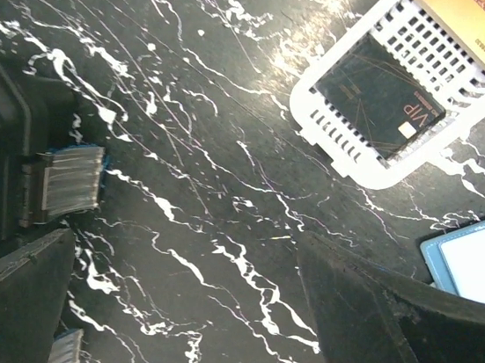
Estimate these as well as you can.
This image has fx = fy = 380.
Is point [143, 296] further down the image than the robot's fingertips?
yes
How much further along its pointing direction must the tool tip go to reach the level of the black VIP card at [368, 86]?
6.8 inches
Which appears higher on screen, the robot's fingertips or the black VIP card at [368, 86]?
the black VIP card at [368, 86]
